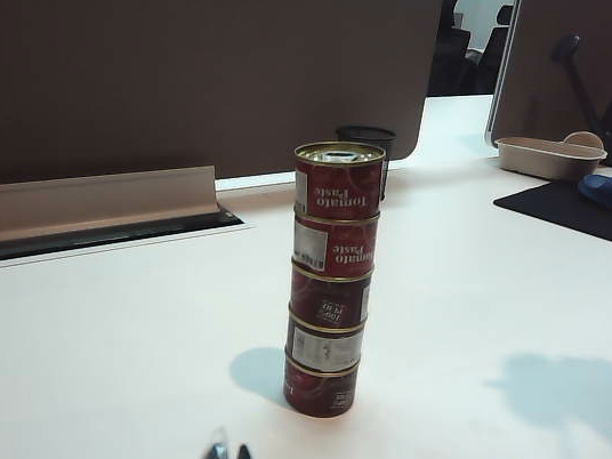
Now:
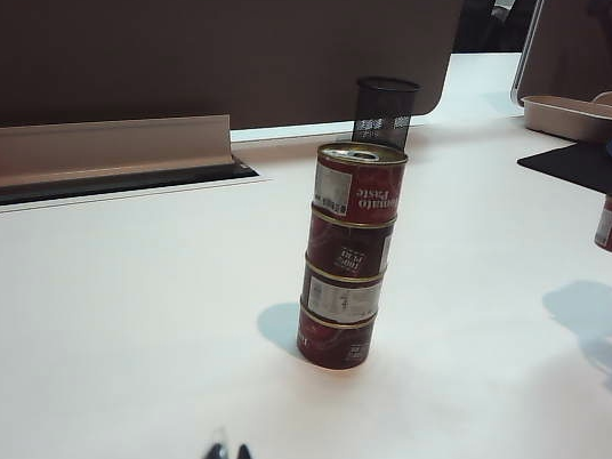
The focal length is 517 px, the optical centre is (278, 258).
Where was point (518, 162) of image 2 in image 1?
[495, 203]
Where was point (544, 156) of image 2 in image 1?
[519, 196]
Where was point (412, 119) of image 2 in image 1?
[390, 163]
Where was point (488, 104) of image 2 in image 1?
[463, 146]
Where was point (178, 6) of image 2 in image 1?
[163, 66]
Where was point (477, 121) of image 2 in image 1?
[454, 163]
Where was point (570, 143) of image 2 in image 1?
[544, 182]
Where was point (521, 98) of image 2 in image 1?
[494, 141]
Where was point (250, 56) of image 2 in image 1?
[233, 110]
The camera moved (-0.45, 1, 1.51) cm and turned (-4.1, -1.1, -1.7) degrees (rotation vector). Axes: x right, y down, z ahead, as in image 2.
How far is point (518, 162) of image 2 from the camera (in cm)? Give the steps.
Same point in image 1: (495, 203)
Lens distortion: small
Corrected for the turn = (495, 203) rotated by (4.1, 1.1, 1.7) degrees = (511, 171)
Disparity in y = 171 - 162 = 9 px, too small to triangulate
Depth: about 78.1 cm
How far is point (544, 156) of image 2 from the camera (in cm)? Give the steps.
Same point in image 1: (519, 196)
Lens distortion: small
Corrected for the turn = (519, 196) rotated by (4.1, 1.1, 1.7) degrees = (536, 165)
Disparity in y = 165 - 156 = 9 px, too small to triangulate
Depth: about 81.1 cm
